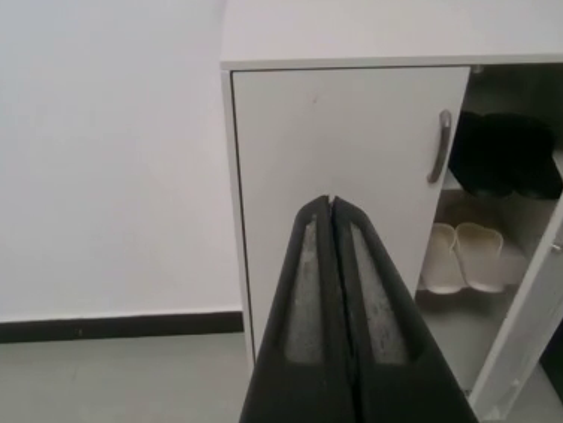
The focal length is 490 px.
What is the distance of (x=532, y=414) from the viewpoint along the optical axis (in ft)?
3.52

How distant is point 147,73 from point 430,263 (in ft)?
1.92

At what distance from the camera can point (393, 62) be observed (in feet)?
1.70

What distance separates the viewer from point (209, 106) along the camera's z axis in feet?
2.81

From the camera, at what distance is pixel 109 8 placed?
0.76 m

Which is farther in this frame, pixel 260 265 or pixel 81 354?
pixel 81 354

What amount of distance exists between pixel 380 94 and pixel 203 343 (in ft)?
2.77

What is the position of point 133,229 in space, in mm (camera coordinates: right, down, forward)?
(-303, 38, 1014)

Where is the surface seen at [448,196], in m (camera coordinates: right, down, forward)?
(0.344, -0.030, 1.006)

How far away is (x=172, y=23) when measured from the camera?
30.44 inches

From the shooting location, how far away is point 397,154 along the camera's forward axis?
1.947ft

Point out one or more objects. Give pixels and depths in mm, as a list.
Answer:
- white slippers [472,257]: 899 mm
- black slippers [505,153]: 759 mm

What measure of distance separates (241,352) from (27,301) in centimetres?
50.5

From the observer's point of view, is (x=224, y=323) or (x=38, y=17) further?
(x=224, y=323)

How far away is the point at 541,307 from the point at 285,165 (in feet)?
1.63

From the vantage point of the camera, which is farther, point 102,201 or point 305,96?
point 102,201

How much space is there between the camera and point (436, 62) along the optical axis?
1.719ft

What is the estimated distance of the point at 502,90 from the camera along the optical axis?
88.1cm
